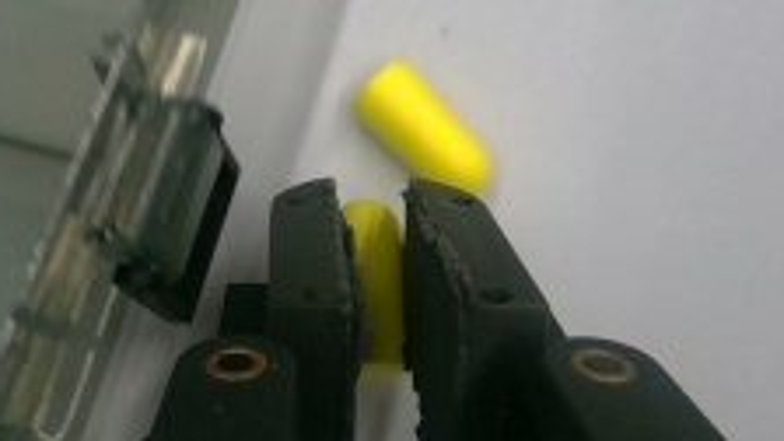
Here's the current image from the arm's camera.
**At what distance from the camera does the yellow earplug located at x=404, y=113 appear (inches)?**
5 inches

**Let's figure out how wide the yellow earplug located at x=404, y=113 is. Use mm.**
11 millimeters

